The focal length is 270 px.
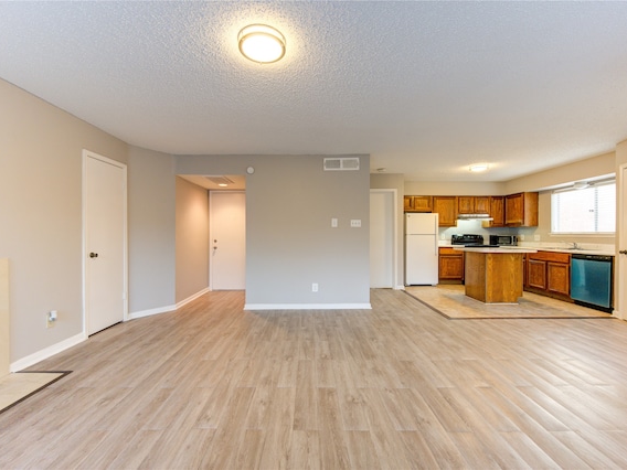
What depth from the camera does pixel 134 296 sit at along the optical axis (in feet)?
12.6

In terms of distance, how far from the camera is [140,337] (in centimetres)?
313

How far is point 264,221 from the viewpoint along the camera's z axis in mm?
4326

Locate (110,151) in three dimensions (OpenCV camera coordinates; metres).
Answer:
(-2.66, -1.09, 3.44)

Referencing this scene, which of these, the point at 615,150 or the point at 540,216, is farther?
the point at 540,216

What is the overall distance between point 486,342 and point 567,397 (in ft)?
3.29

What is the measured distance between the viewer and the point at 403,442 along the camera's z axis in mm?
1542

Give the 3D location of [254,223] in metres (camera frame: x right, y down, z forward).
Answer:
(-0.97, -0.19, 4.31)

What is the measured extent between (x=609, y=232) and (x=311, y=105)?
18.4 feet

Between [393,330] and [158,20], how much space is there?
11.9 ft

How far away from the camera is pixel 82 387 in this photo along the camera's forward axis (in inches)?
81.2

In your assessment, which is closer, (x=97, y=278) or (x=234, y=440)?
(x=234, y=440)

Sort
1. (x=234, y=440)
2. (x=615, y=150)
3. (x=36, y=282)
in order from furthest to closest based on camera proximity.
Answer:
(x=615, y=150)
(x=36, y=282)
(x=234, y=440)

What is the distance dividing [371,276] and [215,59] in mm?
5120

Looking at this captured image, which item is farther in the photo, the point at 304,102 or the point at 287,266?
the point at 287,266

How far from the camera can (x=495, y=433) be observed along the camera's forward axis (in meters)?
1.63

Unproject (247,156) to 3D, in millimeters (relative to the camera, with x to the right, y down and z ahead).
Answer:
(-1080, -1292, 4339)

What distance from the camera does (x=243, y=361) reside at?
8.30 feet

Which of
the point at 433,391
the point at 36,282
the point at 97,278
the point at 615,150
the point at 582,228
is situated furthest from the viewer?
the point at 582,228

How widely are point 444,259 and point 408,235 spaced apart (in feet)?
3.60

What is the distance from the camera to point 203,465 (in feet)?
4.51

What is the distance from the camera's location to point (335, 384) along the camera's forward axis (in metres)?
2.13

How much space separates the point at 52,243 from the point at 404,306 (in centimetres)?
472
